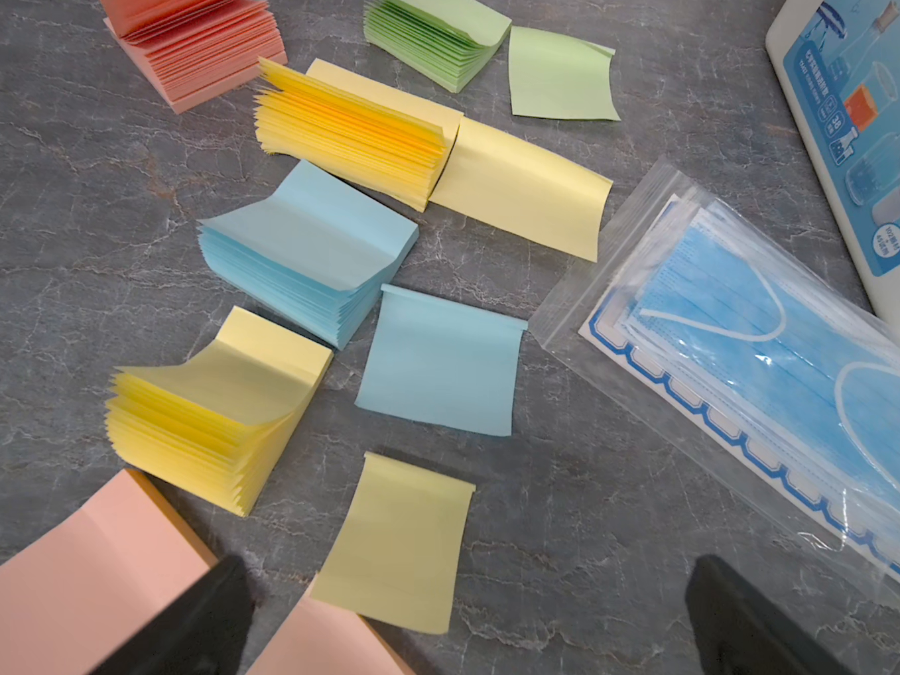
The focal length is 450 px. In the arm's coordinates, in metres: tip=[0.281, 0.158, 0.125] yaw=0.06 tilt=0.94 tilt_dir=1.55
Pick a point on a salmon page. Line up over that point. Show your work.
Salmon page: pixel (328, 671)
Going straight down, the gripper lands at: (441, 578)
Gap right in the picture ≈ -0.044 m
Gap up in the picture ≈ -0.030 m
Picture right, in the arm's axes = (cos(yaw), sin(yaw)) = (cos(0.06), sin(0.06)) = (0.998, 0.060)
Picture up, in the arm's axes = (-sin(yaw), cos(yaw)) = (-0.060, 0.998)
Move = gap right × picture right + gap up × picture up = -0.044 × (0.998, 0.060) + (-0.030) × (-0.060, 0.998) = (-0.042, -0.033) m
Target = tip + move = (0.281, 0.158) + (-0.042, -0.033) = (0.239, 0.125) m
Length of the move = √((-0.042)² + (-0.033)²) = 0.053 m
Lined up to begin with (within 0.02 m)? 0.053 ≥ 0.02, so no
